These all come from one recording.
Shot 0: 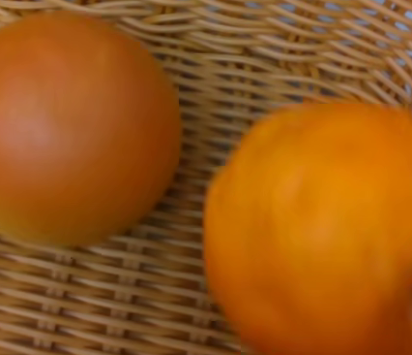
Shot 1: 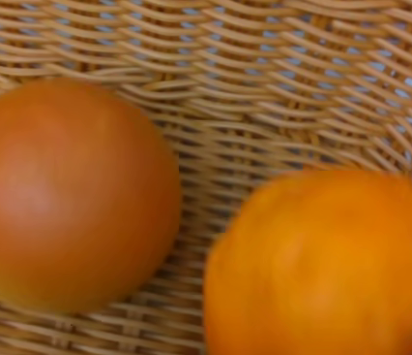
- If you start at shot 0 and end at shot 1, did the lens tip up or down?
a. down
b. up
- b
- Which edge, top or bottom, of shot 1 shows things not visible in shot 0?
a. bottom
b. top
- b
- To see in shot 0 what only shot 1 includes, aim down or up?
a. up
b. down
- a
